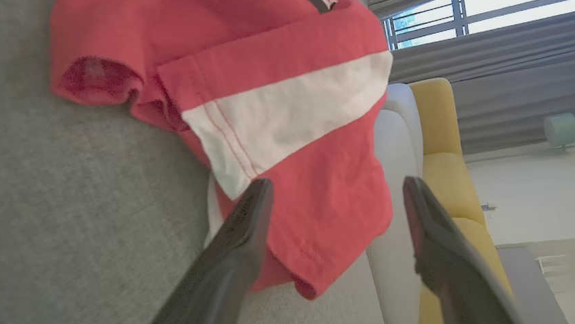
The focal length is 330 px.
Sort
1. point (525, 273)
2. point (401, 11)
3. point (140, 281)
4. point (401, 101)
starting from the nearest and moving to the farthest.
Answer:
point (140, 281) < point (525, 273) < point (401, 101) < point (401, 11)

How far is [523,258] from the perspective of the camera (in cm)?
160.1

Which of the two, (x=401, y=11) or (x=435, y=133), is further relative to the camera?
(x=401, y=11)

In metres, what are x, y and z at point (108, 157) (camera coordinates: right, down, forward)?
(-0.070, -0.002, 0.141)

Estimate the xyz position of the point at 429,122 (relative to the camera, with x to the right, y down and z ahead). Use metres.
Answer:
(1.175, -0.332, 2.625)

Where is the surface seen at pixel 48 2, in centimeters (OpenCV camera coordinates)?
(-8.7, -5.9, 13.1)

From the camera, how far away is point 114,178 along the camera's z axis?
141 mm

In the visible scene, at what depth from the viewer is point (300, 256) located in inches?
6.60

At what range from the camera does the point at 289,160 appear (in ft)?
0.553

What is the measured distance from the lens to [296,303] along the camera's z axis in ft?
0.782

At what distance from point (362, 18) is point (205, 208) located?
13.2cm

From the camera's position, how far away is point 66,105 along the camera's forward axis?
131 mm

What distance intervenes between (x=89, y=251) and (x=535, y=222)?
2.357 m

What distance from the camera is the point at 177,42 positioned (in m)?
0.148

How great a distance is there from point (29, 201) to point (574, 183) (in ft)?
9.778

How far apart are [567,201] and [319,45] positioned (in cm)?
255.5

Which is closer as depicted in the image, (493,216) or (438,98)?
(493,216)

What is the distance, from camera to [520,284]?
143.4cm

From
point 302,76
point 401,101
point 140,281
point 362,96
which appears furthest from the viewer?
point 401,101

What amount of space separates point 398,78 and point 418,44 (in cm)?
40.2

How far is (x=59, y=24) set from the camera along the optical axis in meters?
0.125

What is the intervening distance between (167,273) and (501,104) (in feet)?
12.452

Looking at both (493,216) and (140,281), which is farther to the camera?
(493,216)
